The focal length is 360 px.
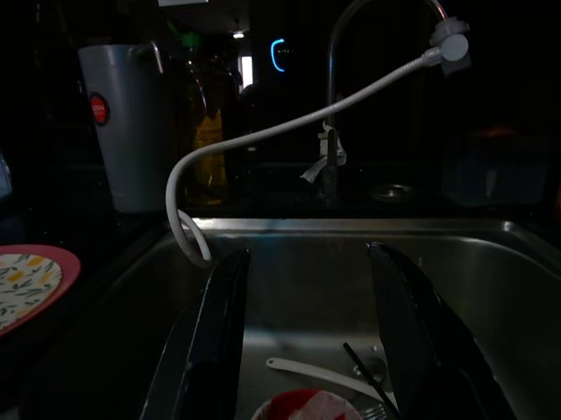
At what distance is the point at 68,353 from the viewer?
0.336 m

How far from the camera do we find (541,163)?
528mm

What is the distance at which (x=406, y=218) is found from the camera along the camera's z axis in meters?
0.552

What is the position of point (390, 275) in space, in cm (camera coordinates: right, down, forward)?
(2.8, 1.9, 9.2)

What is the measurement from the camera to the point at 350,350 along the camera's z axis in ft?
1.888

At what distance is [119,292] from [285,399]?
0.240 metres

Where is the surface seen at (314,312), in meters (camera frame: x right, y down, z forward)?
(0.056, 0.183, 0.592)

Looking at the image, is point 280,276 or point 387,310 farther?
point 280,276

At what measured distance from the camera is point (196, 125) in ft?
1.909

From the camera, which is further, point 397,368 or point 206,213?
point 206,213

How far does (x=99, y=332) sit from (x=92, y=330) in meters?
0.013

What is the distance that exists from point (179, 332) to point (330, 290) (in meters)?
0.528

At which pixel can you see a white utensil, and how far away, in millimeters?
(316, 371), 536 millimeters

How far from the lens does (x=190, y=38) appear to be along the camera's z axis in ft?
1.784

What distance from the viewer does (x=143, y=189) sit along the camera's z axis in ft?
1.801

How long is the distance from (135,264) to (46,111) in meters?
0.424

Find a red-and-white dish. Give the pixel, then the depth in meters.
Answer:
(303, 406), 0.439 meters

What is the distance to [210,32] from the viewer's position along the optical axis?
593mm

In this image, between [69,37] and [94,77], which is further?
[69,37]
